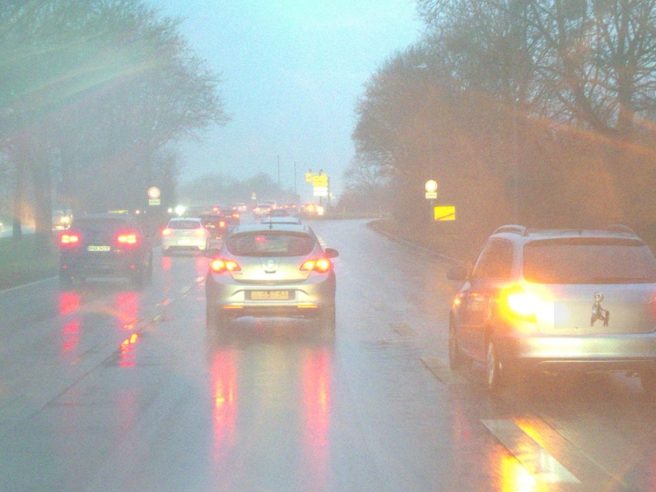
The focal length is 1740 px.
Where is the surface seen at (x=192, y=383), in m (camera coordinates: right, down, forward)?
(-1.69, 1.70, 21.67)

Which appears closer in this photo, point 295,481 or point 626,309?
point 626,309

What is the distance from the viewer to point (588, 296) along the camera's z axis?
47.0 ft

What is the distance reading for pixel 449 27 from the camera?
71.0ft

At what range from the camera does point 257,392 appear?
22049mm

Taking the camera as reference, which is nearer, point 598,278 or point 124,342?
point 598,278

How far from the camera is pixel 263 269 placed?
2237 centimetres

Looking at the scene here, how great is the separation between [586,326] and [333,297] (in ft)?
28.0

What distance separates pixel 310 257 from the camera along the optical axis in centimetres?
2189

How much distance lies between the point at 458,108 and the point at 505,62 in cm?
81

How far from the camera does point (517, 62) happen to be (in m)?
21.6

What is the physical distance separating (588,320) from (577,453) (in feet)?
3.56

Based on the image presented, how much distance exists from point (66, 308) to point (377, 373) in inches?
156

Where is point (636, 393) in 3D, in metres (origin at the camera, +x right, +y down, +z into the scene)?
(2.53, 1.20, 14.28)

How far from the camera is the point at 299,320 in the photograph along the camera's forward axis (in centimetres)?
2252

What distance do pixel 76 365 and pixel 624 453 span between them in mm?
9269

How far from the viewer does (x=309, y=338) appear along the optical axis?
2227 cm

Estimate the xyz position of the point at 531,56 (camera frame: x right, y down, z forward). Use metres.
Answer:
(2.54, -2.36, 21.70)

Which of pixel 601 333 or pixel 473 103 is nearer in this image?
pixel 601 333

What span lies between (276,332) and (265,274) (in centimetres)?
77

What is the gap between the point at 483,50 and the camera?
21.7 meters
